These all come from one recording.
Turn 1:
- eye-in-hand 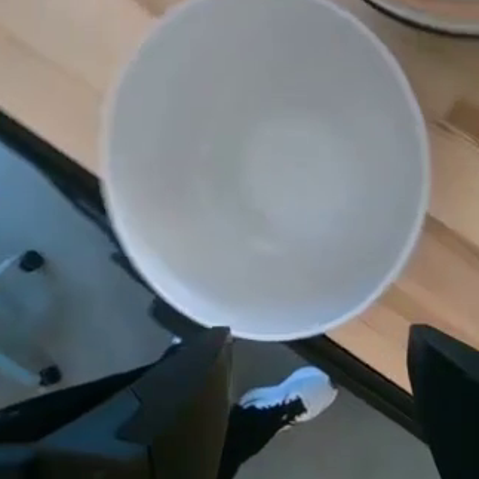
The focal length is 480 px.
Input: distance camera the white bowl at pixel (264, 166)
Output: That's 11.1 in.
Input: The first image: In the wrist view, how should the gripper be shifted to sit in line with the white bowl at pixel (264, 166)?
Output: I'd say 0.8 in left and 0.4 in up.
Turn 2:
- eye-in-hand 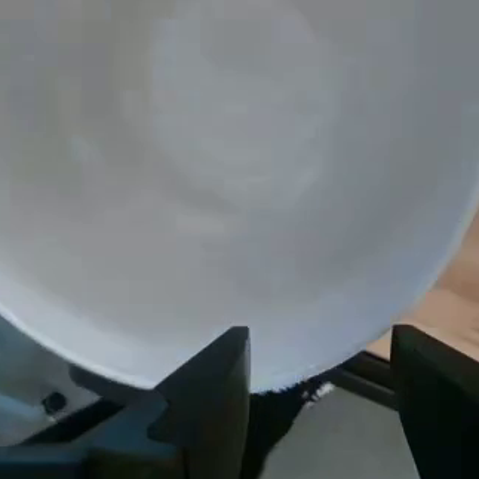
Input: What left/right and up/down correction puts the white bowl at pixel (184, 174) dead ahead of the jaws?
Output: That's 1.8 in left and 0.9 in up.
